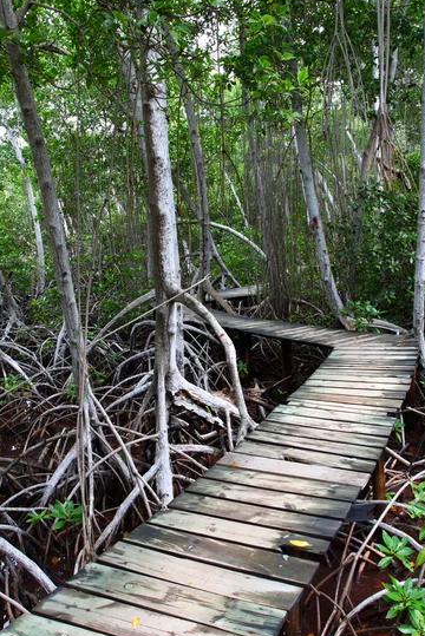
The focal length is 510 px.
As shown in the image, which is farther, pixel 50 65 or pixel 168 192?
pixel 50 65

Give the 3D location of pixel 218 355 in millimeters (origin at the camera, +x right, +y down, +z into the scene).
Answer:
(64, 371, 4988)

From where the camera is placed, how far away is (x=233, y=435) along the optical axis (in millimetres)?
3035

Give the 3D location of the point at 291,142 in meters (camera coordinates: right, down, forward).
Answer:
(0.69, -1.55, 4.49)

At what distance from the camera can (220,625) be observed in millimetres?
1255

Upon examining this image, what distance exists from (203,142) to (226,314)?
2969 mm

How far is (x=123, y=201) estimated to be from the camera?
7077 millimetres

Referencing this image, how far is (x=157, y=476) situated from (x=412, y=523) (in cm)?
129

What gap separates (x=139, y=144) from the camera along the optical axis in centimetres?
547

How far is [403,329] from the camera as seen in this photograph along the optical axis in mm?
4129

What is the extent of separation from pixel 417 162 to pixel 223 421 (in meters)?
3.99

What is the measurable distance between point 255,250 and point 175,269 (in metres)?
3.59

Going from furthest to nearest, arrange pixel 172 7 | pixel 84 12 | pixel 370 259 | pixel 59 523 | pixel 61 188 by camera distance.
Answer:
pixel 61 188 > pixel 370 259 > pixel 84 12 > pixel 59 523 > pixel 172 7

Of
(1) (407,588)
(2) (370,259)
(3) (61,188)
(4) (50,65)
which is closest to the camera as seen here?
(1) (407,588)

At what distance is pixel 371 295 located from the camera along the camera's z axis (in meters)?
4.55

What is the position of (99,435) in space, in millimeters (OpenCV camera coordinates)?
(-576, 603, 2596)

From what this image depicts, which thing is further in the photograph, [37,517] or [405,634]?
[37,517]

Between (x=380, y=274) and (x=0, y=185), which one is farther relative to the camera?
(x=0, y=185)

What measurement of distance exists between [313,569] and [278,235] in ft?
12.3

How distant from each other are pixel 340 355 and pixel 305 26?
2.77 metres

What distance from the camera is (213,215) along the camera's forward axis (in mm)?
9419

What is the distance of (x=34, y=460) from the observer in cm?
340

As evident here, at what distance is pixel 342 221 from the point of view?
4.64 meters
